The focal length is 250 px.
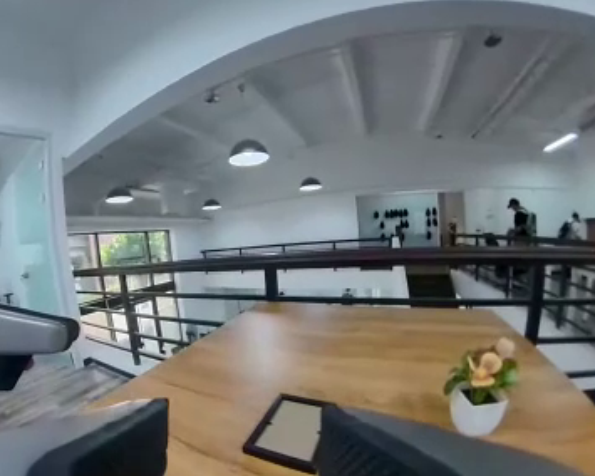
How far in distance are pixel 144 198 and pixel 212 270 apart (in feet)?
15.371

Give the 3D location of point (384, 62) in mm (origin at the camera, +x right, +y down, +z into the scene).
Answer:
(1368, -2593, 3520)

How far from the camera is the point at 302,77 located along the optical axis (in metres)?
3.773

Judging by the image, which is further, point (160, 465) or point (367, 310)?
point (367, 310)

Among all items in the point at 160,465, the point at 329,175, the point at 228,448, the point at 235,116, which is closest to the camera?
the point at 160,465

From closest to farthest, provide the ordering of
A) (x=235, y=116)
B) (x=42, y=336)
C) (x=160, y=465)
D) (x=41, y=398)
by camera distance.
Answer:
(x=160, y=465), (x=42, y=336), (x=41, y=398), (x=235, y=116)

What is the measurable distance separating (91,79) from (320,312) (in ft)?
9.372

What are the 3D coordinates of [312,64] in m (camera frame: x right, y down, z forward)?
(0.310, -2.533, 3.502)

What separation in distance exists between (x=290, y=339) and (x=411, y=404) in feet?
1.314

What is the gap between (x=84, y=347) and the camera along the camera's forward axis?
5.832 feet

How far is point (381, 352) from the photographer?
2.034ft

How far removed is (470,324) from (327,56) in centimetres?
381.6

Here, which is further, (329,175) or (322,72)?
(329,175)

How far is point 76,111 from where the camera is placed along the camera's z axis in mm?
1841

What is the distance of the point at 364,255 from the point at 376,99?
436.5 centimetres

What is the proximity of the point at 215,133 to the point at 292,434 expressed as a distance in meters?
5.252

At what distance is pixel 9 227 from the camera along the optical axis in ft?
5.958

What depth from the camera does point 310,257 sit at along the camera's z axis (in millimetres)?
1235

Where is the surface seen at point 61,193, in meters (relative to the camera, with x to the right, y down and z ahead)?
(-2.187, -0.528, 1.771)

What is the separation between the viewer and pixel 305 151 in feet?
20.048

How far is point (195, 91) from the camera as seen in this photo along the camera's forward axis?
5.079 feet

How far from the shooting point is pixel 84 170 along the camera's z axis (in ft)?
12.646

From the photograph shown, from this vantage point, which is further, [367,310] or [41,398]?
[41,398]
